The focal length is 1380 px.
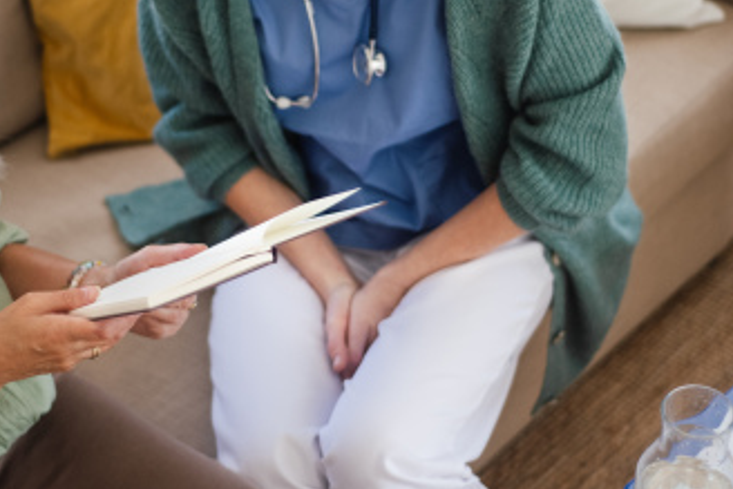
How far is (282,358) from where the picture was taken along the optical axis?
1660 millimetres

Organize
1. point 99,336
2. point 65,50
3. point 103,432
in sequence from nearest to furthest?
point 99,336, point 103,432, point 65,50

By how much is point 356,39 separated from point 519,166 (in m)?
0.24

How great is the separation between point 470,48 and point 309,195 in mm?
344

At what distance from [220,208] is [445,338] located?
420mm

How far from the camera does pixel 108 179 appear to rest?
200 centimetres

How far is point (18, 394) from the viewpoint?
1.48 m

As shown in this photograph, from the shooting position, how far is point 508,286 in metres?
1.68

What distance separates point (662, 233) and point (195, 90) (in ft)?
2.59

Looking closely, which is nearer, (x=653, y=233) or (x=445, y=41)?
(x=445, y=41)

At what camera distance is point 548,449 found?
2122 mm

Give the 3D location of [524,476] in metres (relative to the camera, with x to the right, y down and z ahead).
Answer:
(0.23, 0.34, 2.08)

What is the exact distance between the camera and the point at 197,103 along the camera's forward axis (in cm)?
175

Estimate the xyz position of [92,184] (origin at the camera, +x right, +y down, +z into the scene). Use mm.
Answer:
(-399, -88, 1993)

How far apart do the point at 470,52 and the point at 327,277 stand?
0.34 m

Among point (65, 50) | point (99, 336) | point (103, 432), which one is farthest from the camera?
point (65, 50)

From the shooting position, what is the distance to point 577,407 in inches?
85.9

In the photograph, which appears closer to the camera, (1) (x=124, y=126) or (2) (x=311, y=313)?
(2) (x=311, y=313)

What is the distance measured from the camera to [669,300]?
2349 millimetres

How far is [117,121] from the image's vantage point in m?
2.04

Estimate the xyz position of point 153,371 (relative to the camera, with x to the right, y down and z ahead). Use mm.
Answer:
(-274, 164, 1772)

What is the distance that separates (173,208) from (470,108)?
499mm

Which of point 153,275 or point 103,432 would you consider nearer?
point 153,275
